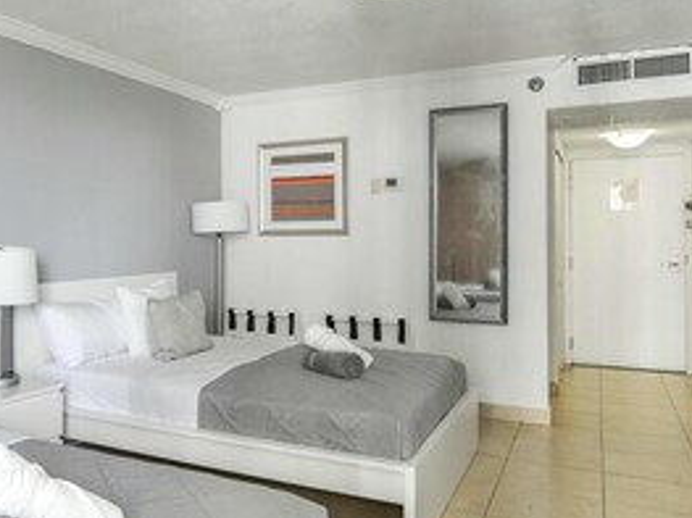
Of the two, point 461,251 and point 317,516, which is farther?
point 461,251

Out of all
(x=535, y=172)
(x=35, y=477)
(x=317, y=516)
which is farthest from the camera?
(x=535, y=172)

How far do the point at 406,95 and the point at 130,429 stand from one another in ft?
11.0

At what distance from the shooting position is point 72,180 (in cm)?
403

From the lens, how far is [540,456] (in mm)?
4710

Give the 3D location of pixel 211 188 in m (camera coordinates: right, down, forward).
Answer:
(-1.16, -0.61, 5.87)

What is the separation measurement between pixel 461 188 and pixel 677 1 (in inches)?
70.5

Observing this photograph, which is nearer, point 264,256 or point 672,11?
point 672,11

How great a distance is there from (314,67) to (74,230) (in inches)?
81.8

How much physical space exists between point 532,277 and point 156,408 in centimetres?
295

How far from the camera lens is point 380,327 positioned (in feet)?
18.5

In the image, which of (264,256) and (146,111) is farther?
(264,256)

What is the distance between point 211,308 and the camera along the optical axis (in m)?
5.87

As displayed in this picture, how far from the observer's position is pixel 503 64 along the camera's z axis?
521 centimetres

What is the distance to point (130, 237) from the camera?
15.3 feet

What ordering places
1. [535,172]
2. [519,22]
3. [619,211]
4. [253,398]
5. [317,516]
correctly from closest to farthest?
[317,516] < [253,398] < [519,22] < [535,172] < [619,211]

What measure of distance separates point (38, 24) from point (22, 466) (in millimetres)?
2870

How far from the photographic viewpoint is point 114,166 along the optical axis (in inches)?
175

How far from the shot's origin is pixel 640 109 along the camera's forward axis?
5.34 metres

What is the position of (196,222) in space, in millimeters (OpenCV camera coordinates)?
(-1180, -289, 5335)

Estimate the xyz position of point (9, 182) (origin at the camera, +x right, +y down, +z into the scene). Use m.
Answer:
(-1.83, -0.41, 3.48)

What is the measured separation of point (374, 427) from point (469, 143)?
2.81m

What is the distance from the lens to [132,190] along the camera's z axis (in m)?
4.68
